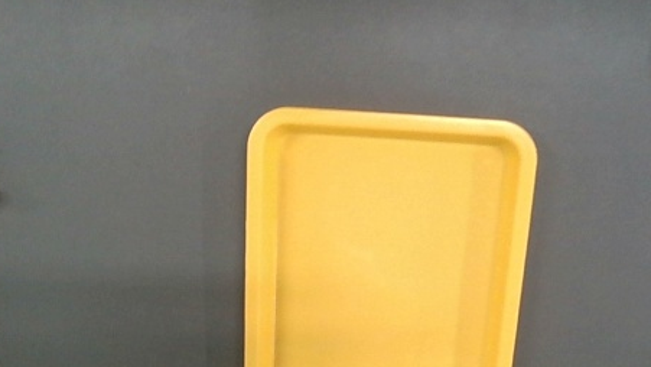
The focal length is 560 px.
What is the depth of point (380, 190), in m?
0.55
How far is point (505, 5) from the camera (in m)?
0.51
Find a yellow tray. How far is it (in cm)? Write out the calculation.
Position in the image: (387, 224)
Endpoints: (246, 271), (520, 288)
Span in the image = √((520 - 246)² + (288 - 271)²) = 275 px
Actual span ≈ 26.4 cm
Distance from the camera = focal length × actual span / span in the image = 560 × 26.4 / 275 = 53.8 cm
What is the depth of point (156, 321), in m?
0.59
